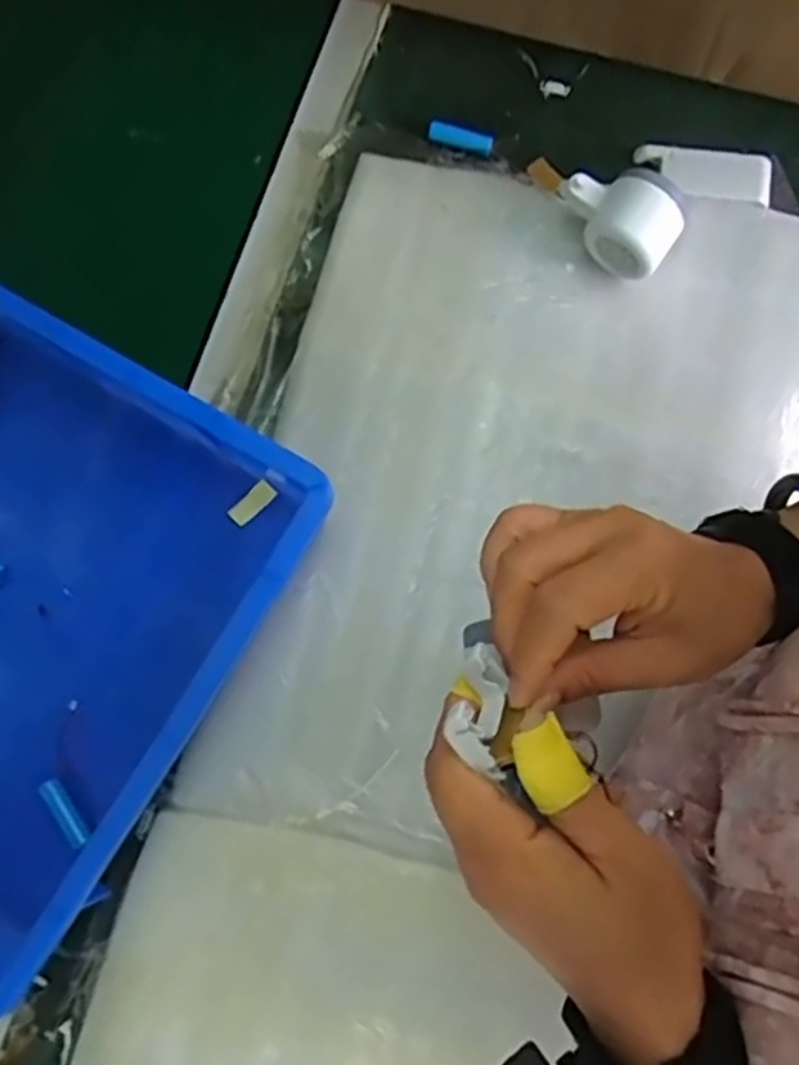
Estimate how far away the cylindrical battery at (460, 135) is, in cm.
64.0
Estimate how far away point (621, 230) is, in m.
0.566
